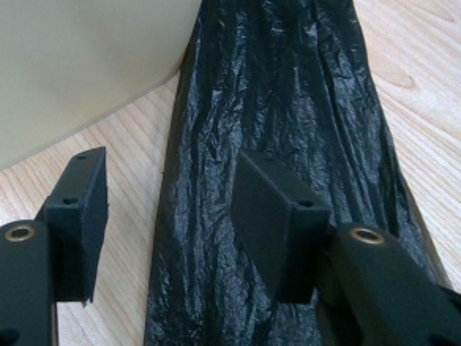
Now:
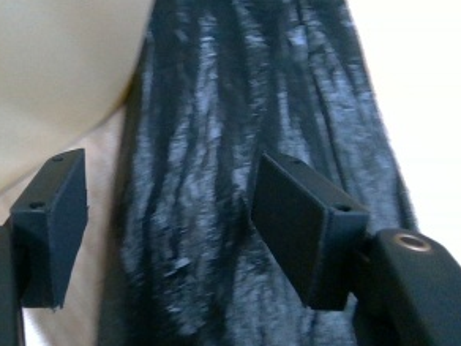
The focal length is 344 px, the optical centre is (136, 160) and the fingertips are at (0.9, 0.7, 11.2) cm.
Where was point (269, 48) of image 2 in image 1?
[288, 36]
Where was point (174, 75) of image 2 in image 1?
[216, 48]
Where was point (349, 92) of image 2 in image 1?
[349, 68]
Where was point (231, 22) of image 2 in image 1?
[259, 18]
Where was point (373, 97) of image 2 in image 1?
[367, 70]
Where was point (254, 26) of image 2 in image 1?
[277, 21]
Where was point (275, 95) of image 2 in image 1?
[291, 68]
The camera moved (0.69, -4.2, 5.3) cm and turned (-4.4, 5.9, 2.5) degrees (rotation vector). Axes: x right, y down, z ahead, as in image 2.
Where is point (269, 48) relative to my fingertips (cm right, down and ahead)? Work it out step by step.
In image 1: (288, 36)
Lens distortion: small
With the camera's turn undone = (288, 36) rotated by (4.4, -5.9, -2.5) degrees = (245, 5)
Disparity in y = 5 - 48 = -43 px
Pixels from centre = 5 - 160 = -155 px
Depth = (focal length × move down - pixels from centre × move ahead) / disparity = (344 × (-4.2) - (-155) × 5.3) / (-43) = (-1444.8 - (-821.5)) / (-43) = -623.3 / (-43) = 14.5 cm
Right of the camera = (x - centre x) × depth / focal length = (269 - 136) × 14.5 / 344 = 5.6 cm
Down from the camera = (y - centre y) × depth / focal length = (48 - 160) × 14.5 / 344 = -4.7 cm
Offset = (right, down, depth) - fingertips = (5.6, -4.7, 14.5) - (0.9, 0.7, 11.2) = (4.7, -5.4, 3.3) cm
Is that point where the fingertips would close? no
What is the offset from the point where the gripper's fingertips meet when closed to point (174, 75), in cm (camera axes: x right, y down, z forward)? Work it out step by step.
In image 1: (216, 48)
Lens distortion: small
With the camera's turn undone = (216, 48) rotated by (4.4, -5.9, -2.5) degrees = (176, 18)
Disparity in y = 18 - 75 = -57 px
Pixels from centre = 18 - 160 = -142 px
Depth = (focal length × move down - pixels from centre × move ahead) / disparity = (344 × (-4.2) - (-142) × 5.3) / (-57) = (-1444.8 - (-752.6)) / (-57) = -692.2 / (-57) = 12.1 cm
Right of the camera = (x - centre x) × depth / focal length = (174 - 136) × 12.1 / 344 = 1.3 cm
Down from the camera = (y - centre y) × depth / focal length = (75 - 160) × 12.1 / 344 = -3.0 cm
Offset = (right, down, depth) - fingertips = (1.3, -3.0, 12.1) - (0.9, 0.7, 11.2) = (0.4, -3.7, 0.9) cm
Is that point where the fingertips would close? no
